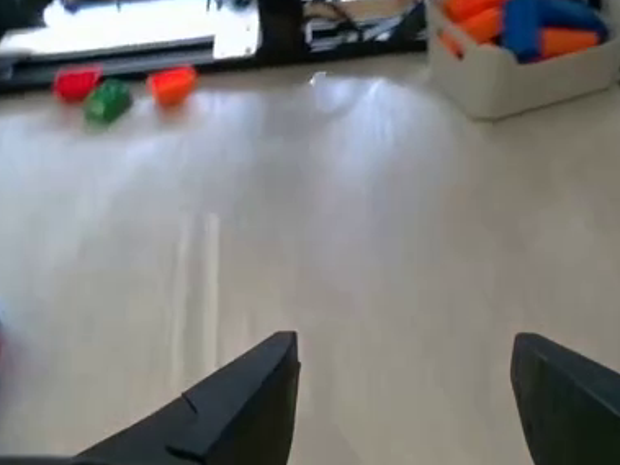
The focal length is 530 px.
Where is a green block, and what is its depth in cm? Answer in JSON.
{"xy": [107, 102], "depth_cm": 57.9}
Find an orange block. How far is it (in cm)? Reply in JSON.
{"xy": [565, 41], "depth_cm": 52.3}
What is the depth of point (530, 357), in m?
0.096
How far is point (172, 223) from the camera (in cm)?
47.0
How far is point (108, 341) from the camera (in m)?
0.391
